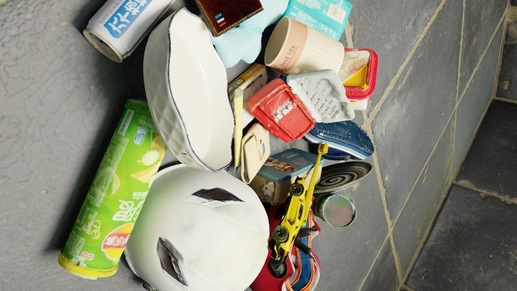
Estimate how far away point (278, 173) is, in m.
0.724
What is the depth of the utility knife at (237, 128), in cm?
60.6
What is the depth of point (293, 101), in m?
0.627
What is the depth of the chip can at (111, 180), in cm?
46.7
